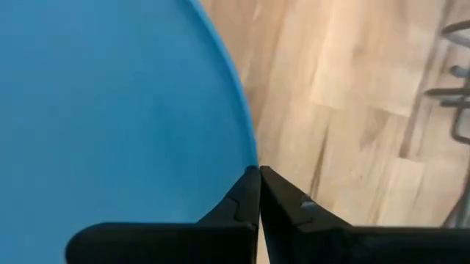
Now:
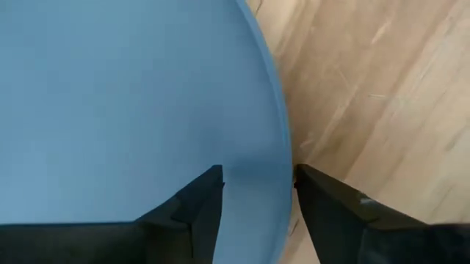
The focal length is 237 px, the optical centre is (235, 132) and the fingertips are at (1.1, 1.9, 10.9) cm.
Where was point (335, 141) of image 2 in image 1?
[249, 92]
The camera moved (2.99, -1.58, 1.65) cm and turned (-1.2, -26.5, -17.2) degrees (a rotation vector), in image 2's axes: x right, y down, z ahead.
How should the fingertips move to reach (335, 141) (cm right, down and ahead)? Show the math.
Match in image 1: (249, 92)
Lens distortion: small
With the camera's turn undone = (249, 92) rotated by (1.2, 26.5, 17.2) degrees = (385, 105)
Shift in x = 385 − 335 = 50 px
Pixels from centre = 385 − 235 = 150 px
Depth = (focal length × move right − pixels from centre × move ahead) ÷ shift = (237 × 2.99 − 150 × 1.65) ÷ 50 = (708.63 − 247.5) ÷ 50 = 461.13 ÷ 50 = 9.2 cm
Right of the camera = (x − centre x) × depth ÷ focal length = (335 − 235) × 9.2 ÷ 237 = 3.9 cm
Down from the camera = (y − centre y) × depth ÷ focal length = (141 − 132) × 9.2 ÷ 237 = 0.3 cm
From the fingertips = (right, down, depth) − fingertips = (3.9, 0.3, 9.2) − (1.1, 1.9, 10.9) = (2.8, -1.6, -1.7) cm
Between the fingers? no
